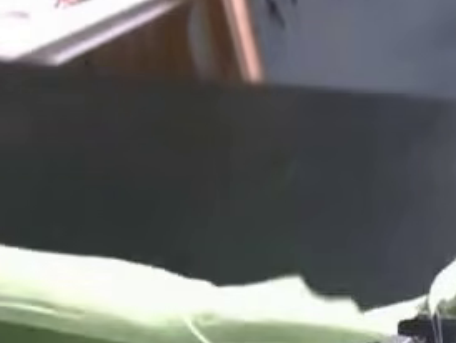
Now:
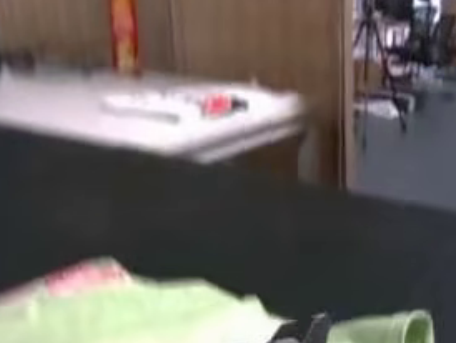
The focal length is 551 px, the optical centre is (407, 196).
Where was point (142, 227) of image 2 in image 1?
out of view
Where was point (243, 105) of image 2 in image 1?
out of view
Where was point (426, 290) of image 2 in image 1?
[238, 175]
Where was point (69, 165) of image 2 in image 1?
out of view
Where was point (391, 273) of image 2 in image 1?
[210, 162]
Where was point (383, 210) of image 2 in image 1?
[220, 95]
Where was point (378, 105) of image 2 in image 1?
out of view
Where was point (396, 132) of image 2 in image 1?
out of view
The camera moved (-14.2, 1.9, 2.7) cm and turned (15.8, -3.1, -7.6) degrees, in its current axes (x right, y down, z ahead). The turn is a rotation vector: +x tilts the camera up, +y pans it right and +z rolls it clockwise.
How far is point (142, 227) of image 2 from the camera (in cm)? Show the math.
In image 1: out of view, so can't triangulate
Depth by eye ≈ 52.7 cm
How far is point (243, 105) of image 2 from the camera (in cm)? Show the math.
In image 1: out of view, so can't triangulate
Depth by eye ≈ 106.0 cm
